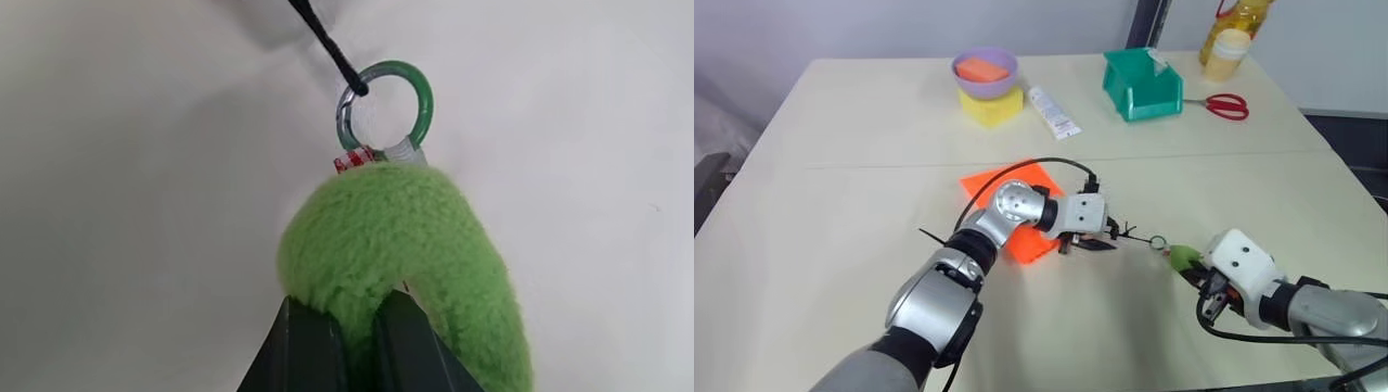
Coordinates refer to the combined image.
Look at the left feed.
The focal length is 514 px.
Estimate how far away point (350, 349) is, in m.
0.078
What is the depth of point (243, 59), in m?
0.158
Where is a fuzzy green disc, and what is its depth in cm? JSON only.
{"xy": [421, 269], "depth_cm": 8.8}
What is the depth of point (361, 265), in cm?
8.2
